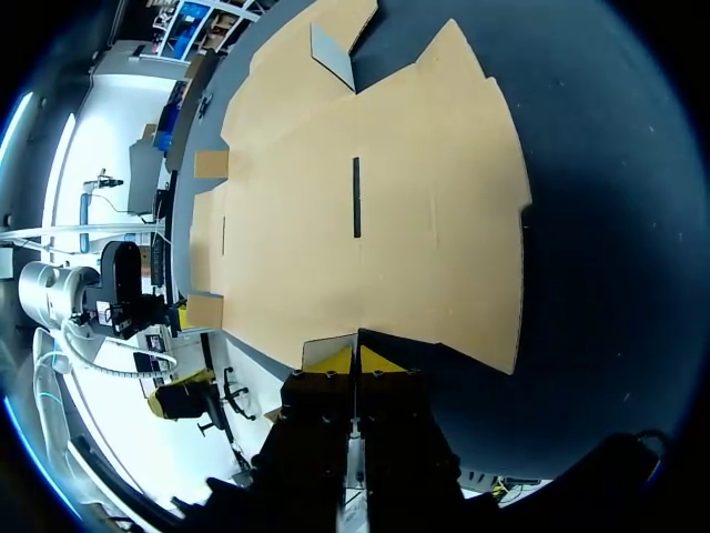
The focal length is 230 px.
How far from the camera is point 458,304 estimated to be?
85 mm

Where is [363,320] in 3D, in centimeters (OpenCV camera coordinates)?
(0.3, 2.6, 11.1)

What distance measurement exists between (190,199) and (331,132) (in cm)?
42.8

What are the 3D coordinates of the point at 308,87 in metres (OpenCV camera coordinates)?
(-0.039, -0.144, 0.145)

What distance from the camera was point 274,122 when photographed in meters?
0.173

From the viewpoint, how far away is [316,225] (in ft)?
0.430

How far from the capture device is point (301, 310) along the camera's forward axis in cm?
14.3

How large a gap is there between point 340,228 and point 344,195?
18 millimetres

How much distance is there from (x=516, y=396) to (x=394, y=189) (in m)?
0.108

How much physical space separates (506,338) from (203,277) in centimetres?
33.6

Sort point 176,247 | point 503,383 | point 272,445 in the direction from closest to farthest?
point 272,445, point 503,383, point 176,247

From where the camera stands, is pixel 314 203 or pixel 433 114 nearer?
pixel 433 114

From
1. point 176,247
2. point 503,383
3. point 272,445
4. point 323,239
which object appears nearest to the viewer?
point 272,445

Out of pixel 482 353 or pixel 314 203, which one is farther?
pixel 314 203

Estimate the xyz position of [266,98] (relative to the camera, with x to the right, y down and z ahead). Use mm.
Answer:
(-96, -179, 188)

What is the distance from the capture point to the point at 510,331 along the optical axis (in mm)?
73

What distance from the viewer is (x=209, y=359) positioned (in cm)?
258.0

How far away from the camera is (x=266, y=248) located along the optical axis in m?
0.166

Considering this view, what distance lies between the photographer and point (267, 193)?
0.166m

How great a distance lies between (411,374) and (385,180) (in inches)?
3.37

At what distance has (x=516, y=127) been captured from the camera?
0.066 metres

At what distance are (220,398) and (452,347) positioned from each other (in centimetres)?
350.7

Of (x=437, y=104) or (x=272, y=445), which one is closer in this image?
(x=272, y=445)
